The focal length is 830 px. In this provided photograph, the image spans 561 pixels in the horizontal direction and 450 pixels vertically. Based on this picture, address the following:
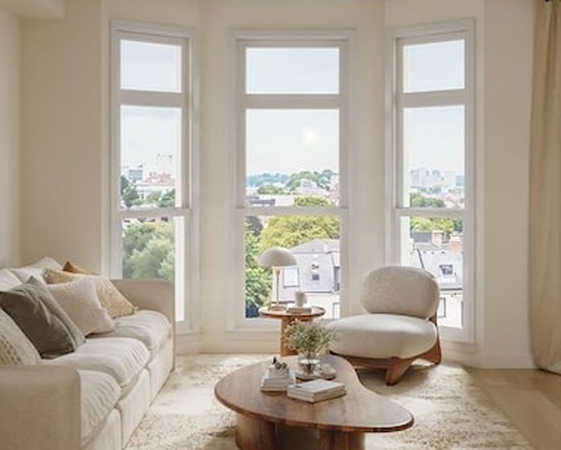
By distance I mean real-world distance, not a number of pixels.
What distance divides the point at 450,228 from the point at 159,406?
8.65 ft

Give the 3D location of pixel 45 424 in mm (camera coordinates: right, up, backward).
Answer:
(-878, -741, -3157)

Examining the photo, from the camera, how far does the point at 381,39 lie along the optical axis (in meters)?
6.51

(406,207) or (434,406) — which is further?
(406,207)

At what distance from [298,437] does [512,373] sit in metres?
2.20

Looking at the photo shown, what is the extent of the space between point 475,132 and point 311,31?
60.0 inches

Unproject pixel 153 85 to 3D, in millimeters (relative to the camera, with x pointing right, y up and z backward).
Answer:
(-978, 1076, -6366)

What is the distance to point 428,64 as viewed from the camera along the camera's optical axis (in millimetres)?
6357

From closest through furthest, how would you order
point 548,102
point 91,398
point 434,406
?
1. point 91,398
2. point 434,406
3. point 548,102

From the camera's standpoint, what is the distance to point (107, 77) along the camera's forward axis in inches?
240

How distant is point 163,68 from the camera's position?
6.42 m

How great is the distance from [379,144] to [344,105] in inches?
16.6

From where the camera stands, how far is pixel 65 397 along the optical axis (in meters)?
3.16

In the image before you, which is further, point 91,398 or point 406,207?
point 406,207

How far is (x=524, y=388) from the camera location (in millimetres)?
5505

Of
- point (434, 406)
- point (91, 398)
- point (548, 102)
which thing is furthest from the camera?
point (548, 102)

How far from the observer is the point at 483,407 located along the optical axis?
197 inches

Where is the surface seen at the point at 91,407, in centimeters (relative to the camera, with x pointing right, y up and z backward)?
(-81, -78, -359)

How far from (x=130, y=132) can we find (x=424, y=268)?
2.48 meters

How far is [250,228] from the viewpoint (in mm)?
6672

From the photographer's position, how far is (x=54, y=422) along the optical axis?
3159mm

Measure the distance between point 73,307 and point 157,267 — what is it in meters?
1.59
